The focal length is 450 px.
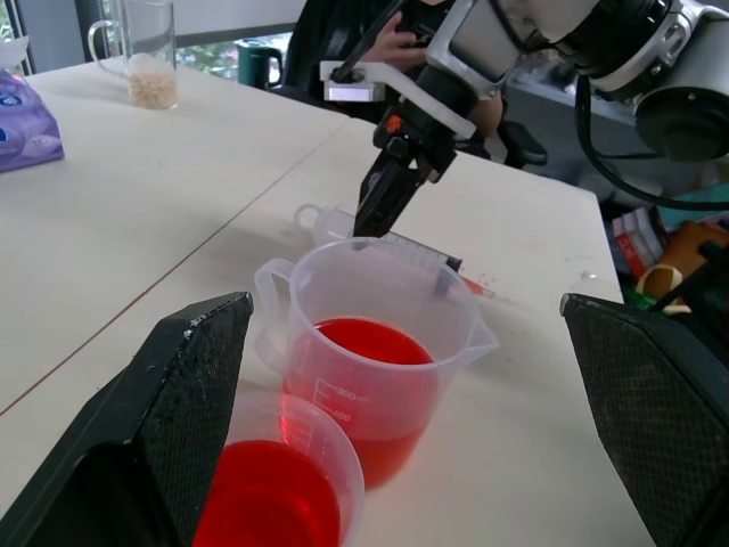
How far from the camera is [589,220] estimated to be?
0.587 metres

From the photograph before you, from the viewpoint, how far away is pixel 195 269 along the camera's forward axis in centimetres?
34.8

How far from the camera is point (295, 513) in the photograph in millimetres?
196

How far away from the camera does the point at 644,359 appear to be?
7.1 centimetres

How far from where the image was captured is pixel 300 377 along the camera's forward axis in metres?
0.221

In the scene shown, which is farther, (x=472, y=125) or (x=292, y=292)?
(x=472, y=125)

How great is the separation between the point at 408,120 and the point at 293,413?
203 mm

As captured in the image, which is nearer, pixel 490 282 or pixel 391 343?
pixel 391 343

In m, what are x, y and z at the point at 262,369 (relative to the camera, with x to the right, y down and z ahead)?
(-0.067, 0.061, 0.291)

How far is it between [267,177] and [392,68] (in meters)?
0.238

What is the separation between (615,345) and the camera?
7.9cm

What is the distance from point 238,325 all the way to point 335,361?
0.373ft

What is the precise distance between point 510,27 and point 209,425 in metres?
0.286

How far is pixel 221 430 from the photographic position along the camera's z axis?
0.267 feet

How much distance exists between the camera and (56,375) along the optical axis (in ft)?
0.830

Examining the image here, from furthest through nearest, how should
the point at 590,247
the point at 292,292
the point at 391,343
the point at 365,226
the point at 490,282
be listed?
1. the point at 590,247
2. the point at 490,282
3. the point at 365,226
4. the point at 391,343
5. the point at 292,292

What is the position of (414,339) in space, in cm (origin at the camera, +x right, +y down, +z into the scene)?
(2.9, 3.9, 27.3)

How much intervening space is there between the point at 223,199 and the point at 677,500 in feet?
1.402

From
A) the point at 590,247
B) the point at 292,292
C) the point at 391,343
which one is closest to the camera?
the point at 292,292

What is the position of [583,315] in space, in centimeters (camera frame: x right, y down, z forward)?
(4.4, 0.8, 9.0)

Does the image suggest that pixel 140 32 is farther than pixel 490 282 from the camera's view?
Yes

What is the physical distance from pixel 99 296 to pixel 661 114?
15.21 inches

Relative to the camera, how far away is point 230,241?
1.266ft
